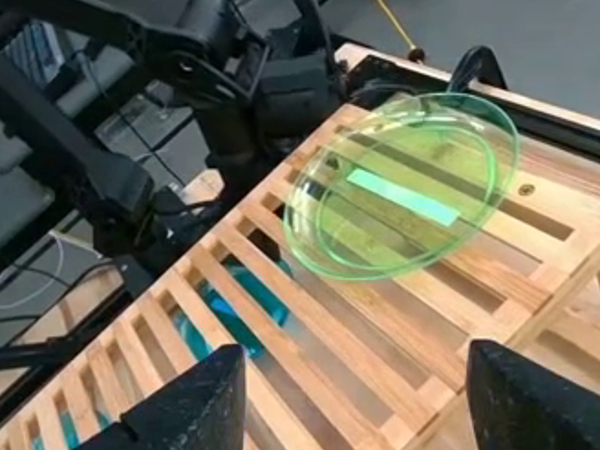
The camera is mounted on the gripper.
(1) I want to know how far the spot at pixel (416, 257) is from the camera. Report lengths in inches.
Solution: 13.7
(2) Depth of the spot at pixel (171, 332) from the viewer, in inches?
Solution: 16.6
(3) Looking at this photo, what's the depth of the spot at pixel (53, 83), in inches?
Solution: 38.4
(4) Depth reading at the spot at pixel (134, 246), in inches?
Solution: 26.2
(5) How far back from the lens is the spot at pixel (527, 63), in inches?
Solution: 84.3
